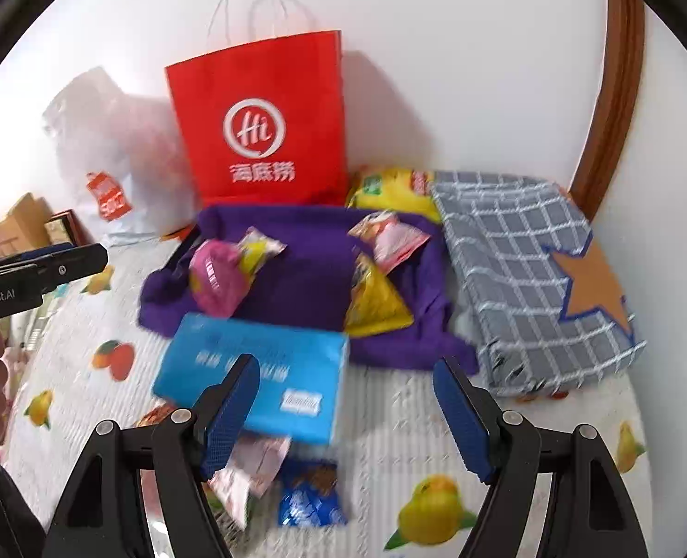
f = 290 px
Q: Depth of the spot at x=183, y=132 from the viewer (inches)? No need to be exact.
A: 12 inches
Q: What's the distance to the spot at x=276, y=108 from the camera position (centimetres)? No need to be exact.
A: 30 centimetres
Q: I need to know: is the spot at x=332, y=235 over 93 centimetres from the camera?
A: no
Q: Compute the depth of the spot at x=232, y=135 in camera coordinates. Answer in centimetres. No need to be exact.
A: 33 centimetres
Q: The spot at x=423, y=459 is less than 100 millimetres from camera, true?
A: no
